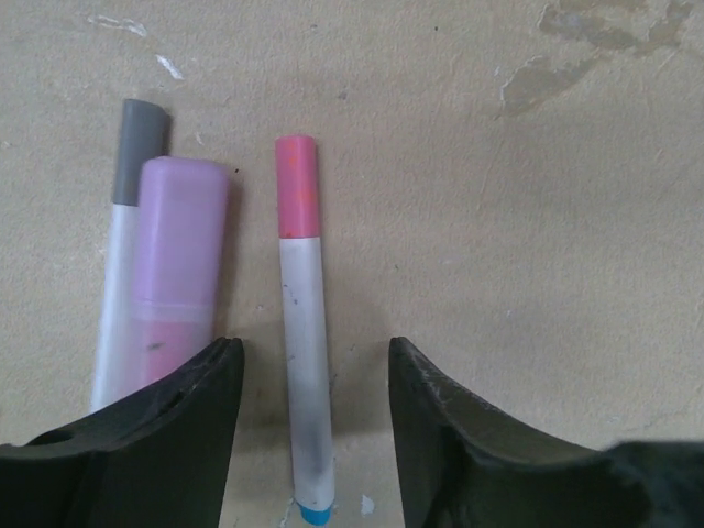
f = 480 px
<question>Please report the distance between the lens and pixel (x=430, y=249). [cm] Just the number.</question>
<answer>15.6</answer>
<question>How far does the camera sit from pixel (x=684, y=281) (cm)? Just the number.</question>
<answer>16.7</answer>
<question>Looking at this photo, what's the depth of pixel (x=273, y=33) (cm)? Just the number.</question>
<answer>14.6</answer>
<question>Depth estimate for pixel (x=581, y=109), please. [cm] Just the number.</question>
<answer>15.8</answer>
<question>Camera distance of pixel (x=613, y=196) (cm)? Just the number.</question>
<answer>16.2</answer>
<question>What depth would a depth sensor at the camera report for pixel (x=87, y=398) (cm)? Just the number.</question>
<answer>14.9</answer>
<question>If I'm looking through this camera, how far away is pixel (x=481, y=150) (cm)? Just the number.</question>
<answer>15.6</answer>
